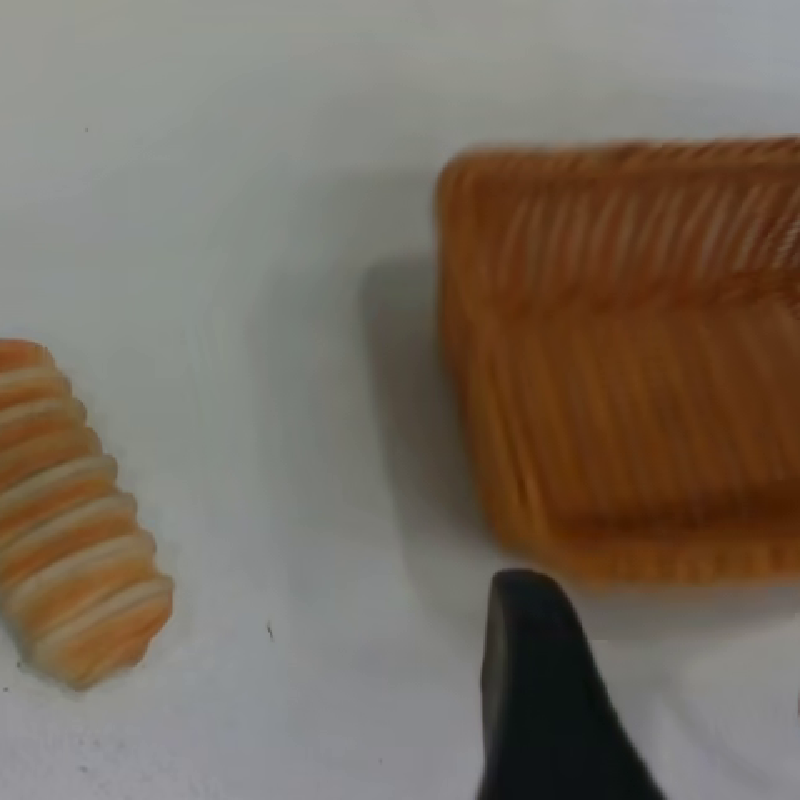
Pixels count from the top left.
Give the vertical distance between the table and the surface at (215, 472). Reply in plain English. It's 0 mm up.
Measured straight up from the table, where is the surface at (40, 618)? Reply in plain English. Its height is 34 mm.
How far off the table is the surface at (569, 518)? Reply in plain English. Its height is 21 mm.
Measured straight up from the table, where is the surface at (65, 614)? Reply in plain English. Its height is 38 mm.
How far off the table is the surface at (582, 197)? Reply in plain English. Its height is 84 mm.
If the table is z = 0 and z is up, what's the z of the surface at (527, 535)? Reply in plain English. It's 55 mm up.
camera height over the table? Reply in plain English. It's 415 mm up.
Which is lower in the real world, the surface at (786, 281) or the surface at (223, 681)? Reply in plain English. The surface at (223, 681) is lower.
